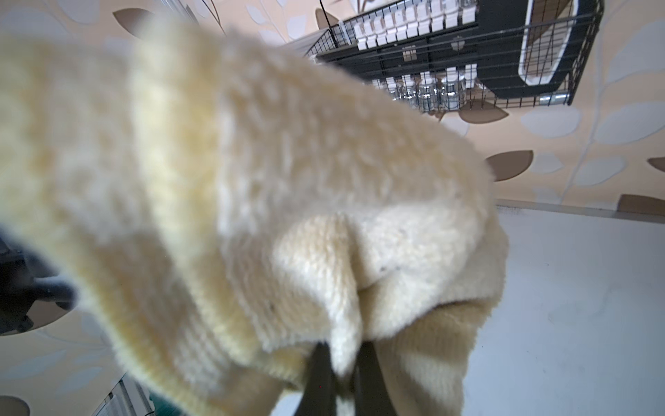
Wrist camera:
**Say the depth of the surface at (590, 119). No need to be exact.**
Around 15 inches.

**I'd like to know the distance between the surface at (561, 315) and the surface at (590, 119). No need to be exact.**
Estimated: 12 inches.

**Could you estimate how far the surface at (611, 283) is from the camera? No need to be exact.**
I'd estimate 15 inches.

**Between the surface at (434, 67) and the surface at (611, 283), how far is it? No need to be exact.**
Approximately 17 inches.

**What is the distance between the camera and the surface at (561, 315)? No need to be exact.**
Estimated at 15 inches.

**So which is further, the surface at (569, 114) or the surface at (434, 67)?**
The more distant is the surface at (569, 114).

**Which of the surface at (484, 388) and the surface at (461, 20) is at the greater distance from the camera?**
The surface at (484, 388) sits farther back.

